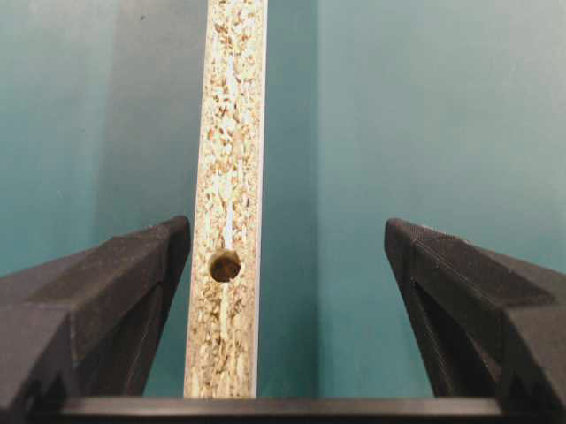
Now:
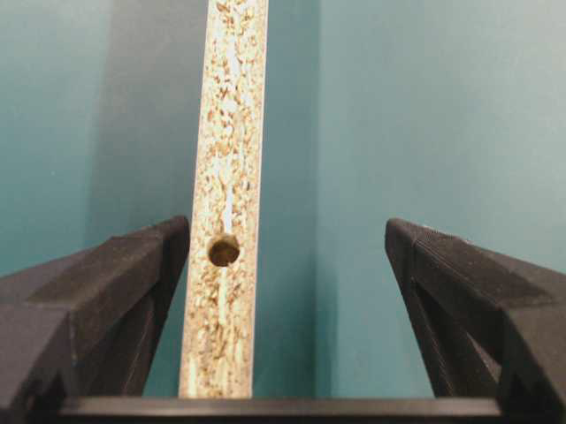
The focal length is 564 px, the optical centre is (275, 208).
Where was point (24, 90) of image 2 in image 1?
[30, 109]
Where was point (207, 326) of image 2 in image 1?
[209, 341]
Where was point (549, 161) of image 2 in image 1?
[546, 169]
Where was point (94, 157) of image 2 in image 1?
[99, 174]
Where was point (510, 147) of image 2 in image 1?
[508, 156]
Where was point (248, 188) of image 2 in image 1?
[248, 204]
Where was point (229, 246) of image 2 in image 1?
[230, 261]
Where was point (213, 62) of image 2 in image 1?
[212, 82]
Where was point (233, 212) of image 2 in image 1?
[234, 228]
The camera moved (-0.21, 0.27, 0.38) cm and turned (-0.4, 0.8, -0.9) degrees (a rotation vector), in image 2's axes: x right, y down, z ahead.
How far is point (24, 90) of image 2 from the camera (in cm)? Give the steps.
Same point in image 1: (30, 109)
Lens distortion: small
With the camera's turn undone = (30, 109) rotated by (0.4, -0.8, 0.9) degrees = (22, 100)
Parallax in y = 100 - 90 = 10 px
Pixels from centre = 100 - 208 = -108 px
Depth = (focal length * move down - pixels from centre * move ahead) / parallax = (564 * 0.27 - (-108) * 0.38) / 10 = (152.28 - (-41.04)) / 10 = 193.32 / 10 = 19.3 cm
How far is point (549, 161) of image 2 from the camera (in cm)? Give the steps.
Same point in image 1: (546, 169)
Lens distortion: small
With the camera's turn undone = (546, 169) rotated by (0.4, -0.8, 0.9) degrees = (537, 169)
Parallax in x = 537 - 549 = -12 px
Pixels from centre = 537 - 275 = 262 px
Depth = (focal length * move right - pixels from centre * move ahead) / parallax = (564 * (-0.21) - 262 * 0.38) / (-12) = (-118.44 - 99.56) / (-12) = -218 / (-12) = 18.2 cm
